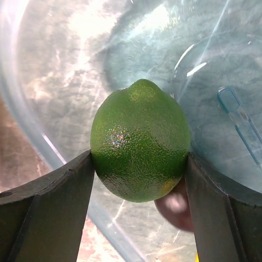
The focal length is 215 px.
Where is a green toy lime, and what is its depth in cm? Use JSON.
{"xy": [141, 146], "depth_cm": 11.6}
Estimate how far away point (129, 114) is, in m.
0.117
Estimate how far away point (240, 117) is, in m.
0.184
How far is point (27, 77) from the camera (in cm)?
23.6
